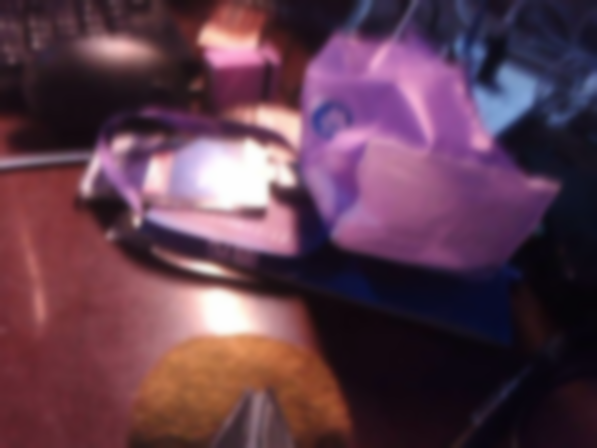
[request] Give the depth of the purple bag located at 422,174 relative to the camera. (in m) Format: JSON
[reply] {"result_m": 0.188}
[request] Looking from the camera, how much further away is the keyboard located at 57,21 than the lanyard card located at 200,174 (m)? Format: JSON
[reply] {"result_m": 0.073}
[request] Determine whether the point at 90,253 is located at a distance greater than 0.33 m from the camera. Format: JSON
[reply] {"result": false}
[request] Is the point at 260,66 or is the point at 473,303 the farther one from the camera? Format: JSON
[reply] {"result": "point at 260,66"}
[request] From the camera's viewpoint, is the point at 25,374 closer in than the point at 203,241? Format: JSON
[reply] {"result": true}
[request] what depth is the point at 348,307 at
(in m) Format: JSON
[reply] {"result_m": 0.234}
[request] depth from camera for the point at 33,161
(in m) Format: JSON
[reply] {"result_m": 0.267}
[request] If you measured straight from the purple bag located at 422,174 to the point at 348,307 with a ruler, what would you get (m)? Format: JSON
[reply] {"result_m": 0.083}
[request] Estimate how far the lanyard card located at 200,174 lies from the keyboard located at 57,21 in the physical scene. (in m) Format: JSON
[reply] {"result_m": 0.192}
